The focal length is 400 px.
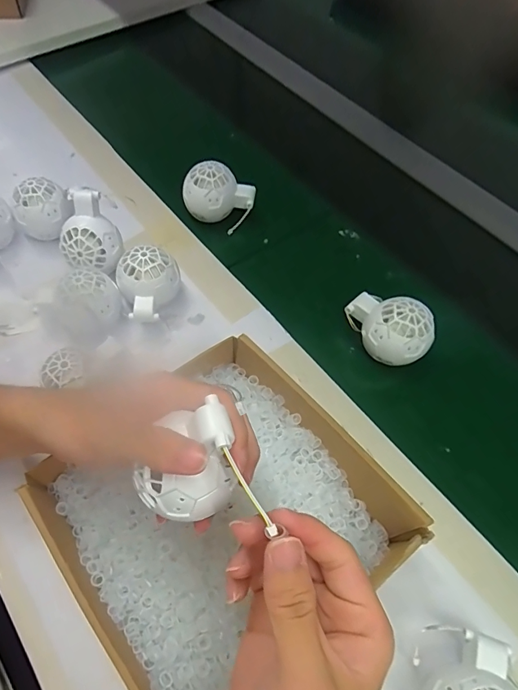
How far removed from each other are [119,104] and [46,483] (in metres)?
0.82

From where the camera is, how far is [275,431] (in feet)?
1.06

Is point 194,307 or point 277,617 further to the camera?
point 194,307

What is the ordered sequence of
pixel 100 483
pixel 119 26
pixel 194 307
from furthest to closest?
pixel 119 26, pixel 194 307, pixel 100 483

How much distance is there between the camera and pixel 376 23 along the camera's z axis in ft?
2.85

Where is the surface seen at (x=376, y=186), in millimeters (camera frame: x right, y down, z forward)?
(168, -227, 685)

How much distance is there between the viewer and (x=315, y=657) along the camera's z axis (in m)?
0.15

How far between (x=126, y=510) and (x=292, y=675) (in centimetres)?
17.0

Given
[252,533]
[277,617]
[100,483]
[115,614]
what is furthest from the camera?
[100,483]

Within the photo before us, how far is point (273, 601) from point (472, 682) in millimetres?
175

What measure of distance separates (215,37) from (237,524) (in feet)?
3.05

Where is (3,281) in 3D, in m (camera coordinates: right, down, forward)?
(-0.283, -0.063, 0.422)

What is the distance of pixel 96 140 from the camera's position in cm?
61.0

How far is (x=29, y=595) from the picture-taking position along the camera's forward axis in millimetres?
272

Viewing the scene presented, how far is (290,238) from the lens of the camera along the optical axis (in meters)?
0.50

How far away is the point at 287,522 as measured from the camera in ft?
0.57

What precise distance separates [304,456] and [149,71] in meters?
0.84

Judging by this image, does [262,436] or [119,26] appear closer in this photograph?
[262,436]

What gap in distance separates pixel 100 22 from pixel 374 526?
0.84m

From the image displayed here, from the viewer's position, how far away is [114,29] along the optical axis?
73.1cm

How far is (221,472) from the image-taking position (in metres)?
0.21

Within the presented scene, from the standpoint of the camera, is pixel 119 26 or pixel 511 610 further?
pixel 119 26

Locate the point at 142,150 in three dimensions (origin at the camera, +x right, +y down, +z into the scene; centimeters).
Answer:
(-28.4, -43.2, 98.2)
